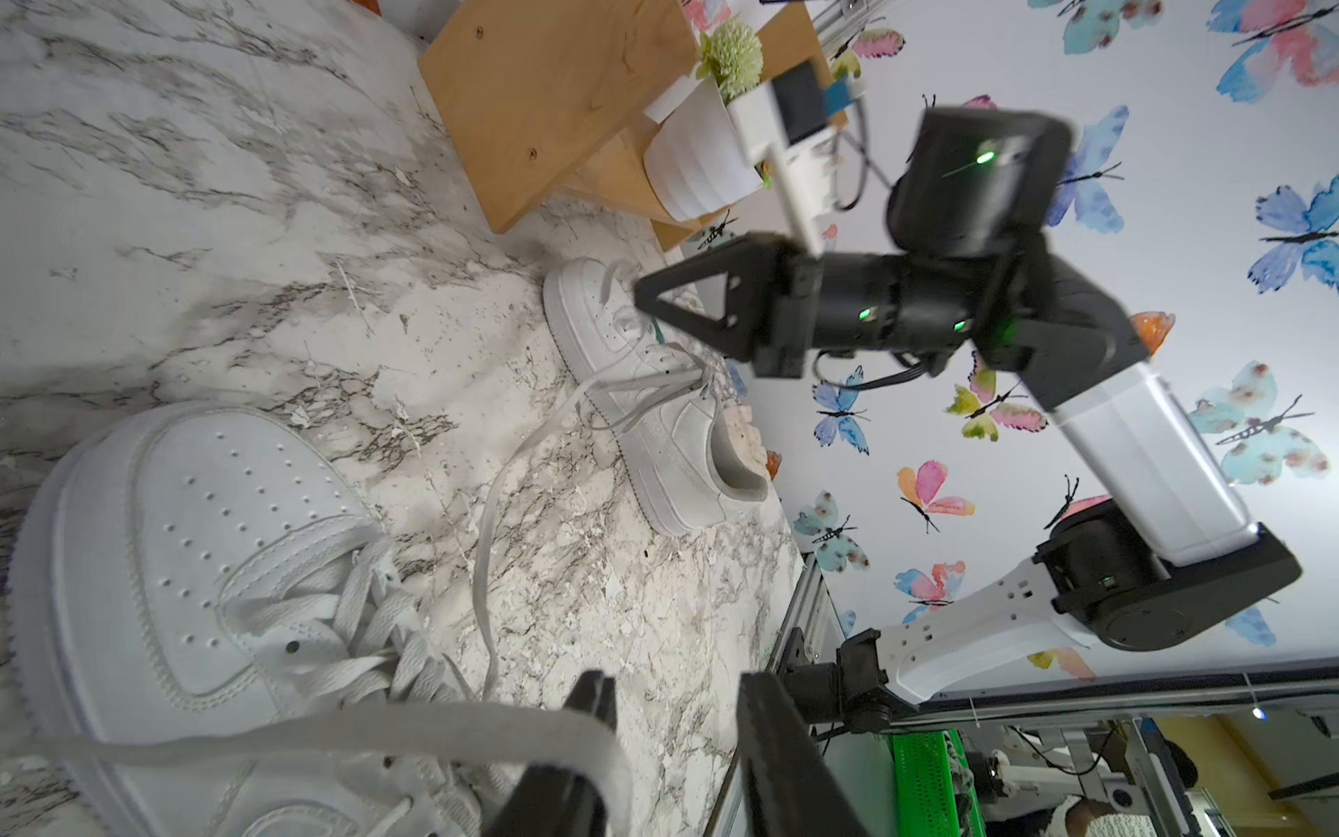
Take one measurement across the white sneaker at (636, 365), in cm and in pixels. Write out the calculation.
Real span: about 26.5 cm
Edges: (581, 259), (718, 521)
Apparent span = sqrt((718 - 581)^2 + (521 - 259)^2) = 296 px
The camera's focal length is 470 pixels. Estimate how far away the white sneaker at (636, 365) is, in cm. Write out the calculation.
Distance from the camera = focal length * real span / apparent span = 470 * 26.5 / 296 = 42.1 cm
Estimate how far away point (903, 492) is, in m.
0.801
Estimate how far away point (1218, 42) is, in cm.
56.2
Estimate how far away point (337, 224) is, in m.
0.301
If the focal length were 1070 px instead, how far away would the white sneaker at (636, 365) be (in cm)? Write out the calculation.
Distance from the camera = focal length * real span / apparent span = 1070 * 26.5 / 296 = 95.8 cm
